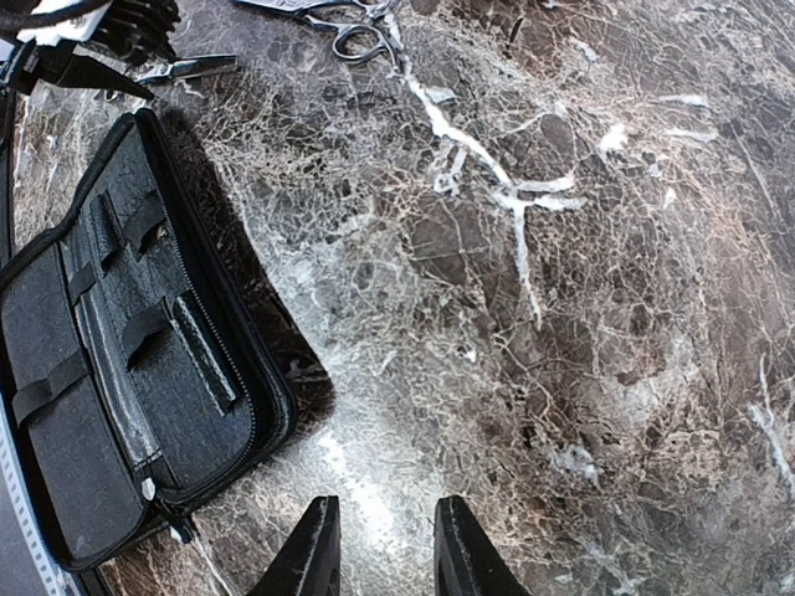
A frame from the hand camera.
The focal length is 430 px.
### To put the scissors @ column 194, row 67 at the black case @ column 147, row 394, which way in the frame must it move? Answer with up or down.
down

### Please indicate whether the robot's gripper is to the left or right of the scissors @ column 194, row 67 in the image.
right

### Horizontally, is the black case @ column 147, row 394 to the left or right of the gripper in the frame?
left

